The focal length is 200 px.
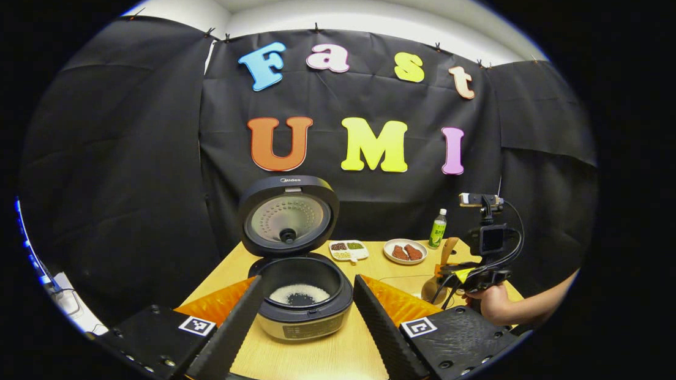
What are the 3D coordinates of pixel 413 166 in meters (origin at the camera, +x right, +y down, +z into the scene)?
(0.368, -0.133, 0.901)

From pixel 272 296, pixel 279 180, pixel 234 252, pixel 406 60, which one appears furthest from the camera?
pixel 406 60

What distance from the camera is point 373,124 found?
85.4 cm

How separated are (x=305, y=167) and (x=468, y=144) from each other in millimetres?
870

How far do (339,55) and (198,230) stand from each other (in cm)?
122.0

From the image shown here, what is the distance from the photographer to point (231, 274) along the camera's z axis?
49.9cm

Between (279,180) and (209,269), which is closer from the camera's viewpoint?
(279,180)

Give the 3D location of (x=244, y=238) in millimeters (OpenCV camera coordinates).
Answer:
(-196, 118, 365)

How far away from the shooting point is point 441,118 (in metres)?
0.864

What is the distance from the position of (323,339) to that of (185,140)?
98.5 centimetres

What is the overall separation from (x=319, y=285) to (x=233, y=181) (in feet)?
2.161

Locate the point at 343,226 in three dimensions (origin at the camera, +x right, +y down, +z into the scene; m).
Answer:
(0.029, 0.191, 0.896)

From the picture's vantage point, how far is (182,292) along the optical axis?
597 mm

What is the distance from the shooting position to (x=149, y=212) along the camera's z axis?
499mm

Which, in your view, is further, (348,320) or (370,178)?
(370,178)

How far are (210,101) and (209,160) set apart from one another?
1.128ft

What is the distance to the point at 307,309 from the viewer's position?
28.6cm

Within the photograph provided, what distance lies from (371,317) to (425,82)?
44.70 inches

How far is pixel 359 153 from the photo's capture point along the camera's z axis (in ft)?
2.840

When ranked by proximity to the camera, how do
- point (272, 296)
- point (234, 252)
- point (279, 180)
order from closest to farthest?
1. point (279, 180)
2. point (272, 296)
3. point (234, 252)

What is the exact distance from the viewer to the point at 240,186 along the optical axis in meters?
0.826

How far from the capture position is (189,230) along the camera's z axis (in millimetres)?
707

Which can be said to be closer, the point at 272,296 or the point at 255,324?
the point at 255,324
